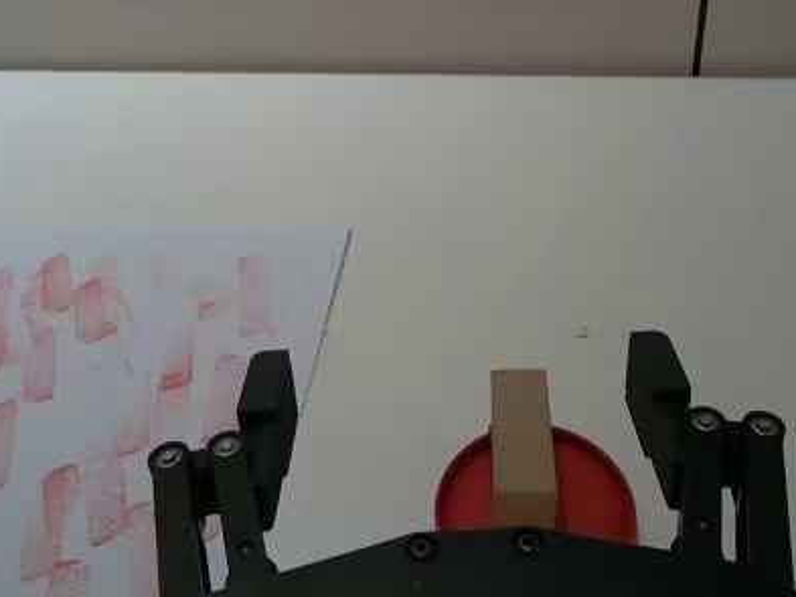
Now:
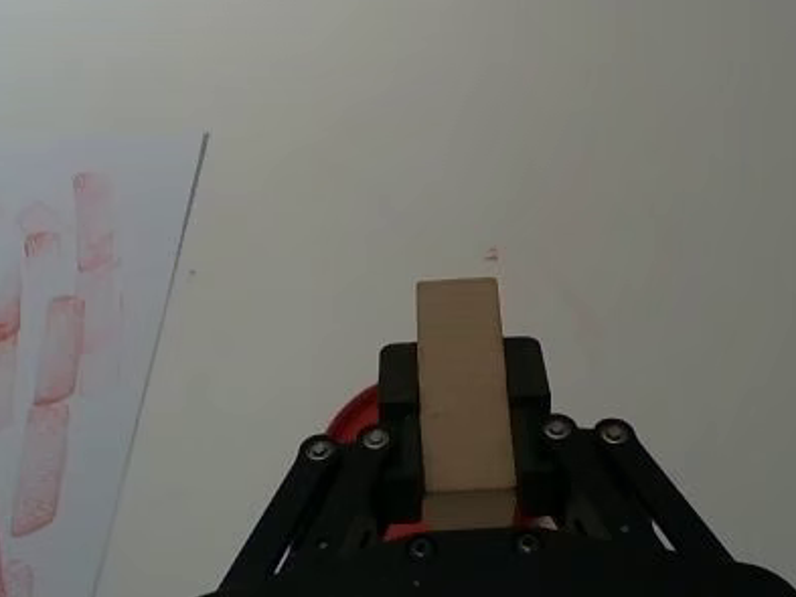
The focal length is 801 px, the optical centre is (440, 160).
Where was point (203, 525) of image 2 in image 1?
[341, 544]
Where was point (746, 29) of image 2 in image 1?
out of view
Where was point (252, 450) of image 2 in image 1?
[381, 486]
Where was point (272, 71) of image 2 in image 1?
[399, 178]
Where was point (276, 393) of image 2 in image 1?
[402, 441]
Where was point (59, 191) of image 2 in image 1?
[223, 268]
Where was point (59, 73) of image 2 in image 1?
[223, 173]
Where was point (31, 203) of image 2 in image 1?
[200, 276]
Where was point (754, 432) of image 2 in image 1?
out of view
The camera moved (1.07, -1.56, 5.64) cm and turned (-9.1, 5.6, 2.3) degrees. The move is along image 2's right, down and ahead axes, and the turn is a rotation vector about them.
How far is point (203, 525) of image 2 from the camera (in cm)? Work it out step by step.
Match in image 1: (341, 544)
Lens distortion: small
With the camera's turn undone = (341, 544) rotated by (9.1, -5.6, -2.3) degrees = (281, 407)
Parallax in y = 407 - 525 = -118 px
Pixels from centre = 407 - 160 = 247 px
Depth = (focal length * move down - pixels from centre * move ahead) / parallax = (801 * (-1.56) - 247 * 5.64) / (-118) = (-1249.56 - 1393.08) / (-118) = -2642.64 / (-118) = 22.4 cm
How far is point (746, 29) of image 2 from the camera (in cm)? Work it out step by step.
Match in image 1: out of view, so can't triangulate
Depth by eye ~ 35.2 cm
